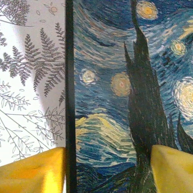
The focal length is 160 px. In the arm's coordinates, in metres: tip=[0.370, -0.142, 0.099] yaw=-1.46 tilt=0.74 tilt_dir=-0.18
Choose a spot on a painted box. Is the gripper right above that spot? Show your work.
Painted box: at (145, 80)
Spot straight below the gripper: (110, 154)
Offset right in the image ≈ 0.024 m
Offset up in the image ≈ 0.047 m
Image right, in the arm's axes = (cos(yaw), sin(yaw)) = (cos(-1.46), sin(-1.46)) = (0.111, -0.994)
Image up, in the arm's axes = (-sin(yaw), cos(yaw)) = (0.994, 0.111)
Move = offset right * image right + offset up * image up = 0.024 * (0.111, -0.994) + 0.047 * (0.994, 0.111) = (0.049, -0.019) m
Target = tip + move = (0.370, -0.142) + (0.049, -0.019) = (0.419, -0.161) m
Distance to move = sqrt(0.049^2 + (-0.019)^2) = 0.053 m
Lined up (within 0.02 m)? 0.053 >= 0.02, so no
